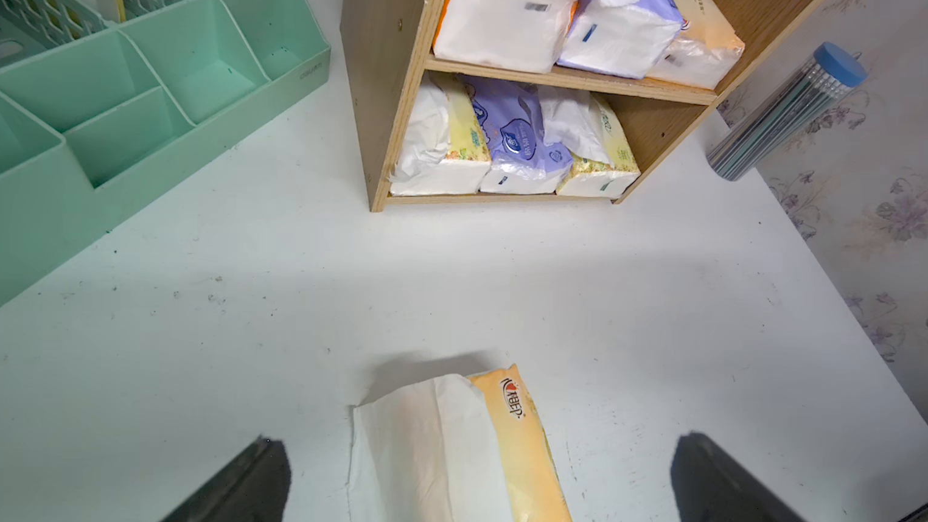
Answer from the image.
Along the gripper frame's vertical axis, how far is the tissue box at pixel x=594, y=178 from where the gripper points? down: 0.075 meters
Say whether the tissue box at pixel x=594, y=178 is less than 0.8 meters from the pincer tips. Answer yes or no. yes
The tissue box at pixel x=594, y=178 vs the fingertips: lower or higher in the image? higher
